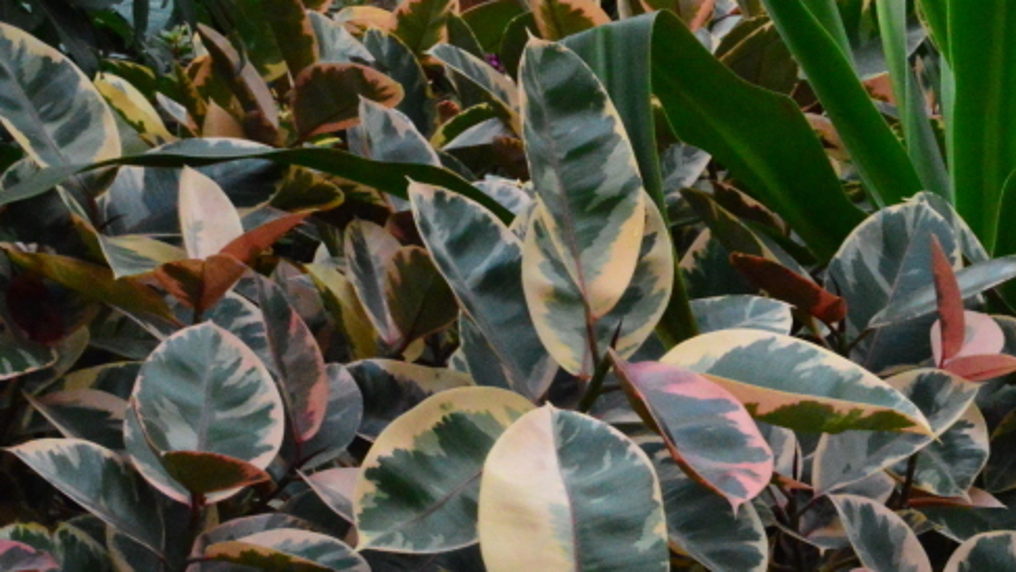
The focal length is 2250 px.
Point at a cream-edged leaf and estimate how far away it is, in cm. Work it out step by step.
Position in the image: (797, 383)
Edge pixels: (672, 349), (929, 426)
Size in the image = sqrt((929 - 672)^2 + (426 - 349)^2) = 268 px
True size ≈ 17.3 cm
Distance from the camera = focal length * true size / size in the image = 2250 * 17.3 / 268 = 145.2 cm
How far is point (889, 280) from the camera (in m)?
1.672
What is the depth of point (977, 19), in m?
1.893
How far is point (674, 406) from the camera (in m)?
1.406
